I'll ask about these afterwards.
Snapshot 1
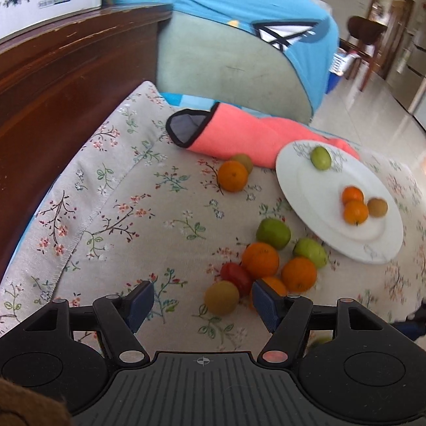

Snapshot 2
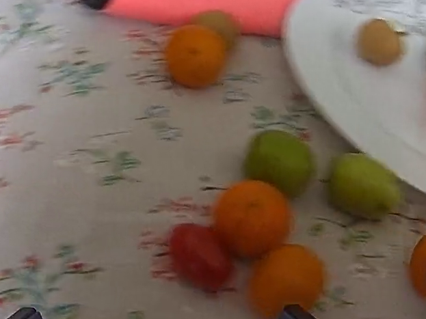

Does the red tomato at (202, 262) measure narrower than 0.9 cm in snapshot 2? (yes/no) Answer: No
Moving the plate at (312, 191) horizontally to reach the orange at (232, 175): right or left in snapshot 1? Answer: Left
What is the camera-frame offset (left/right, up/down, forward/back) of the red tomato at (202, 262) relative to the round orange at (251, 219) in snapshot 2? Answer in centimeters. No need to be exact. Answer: Left by 2 cm; down by 2 cm; back by 0 cm
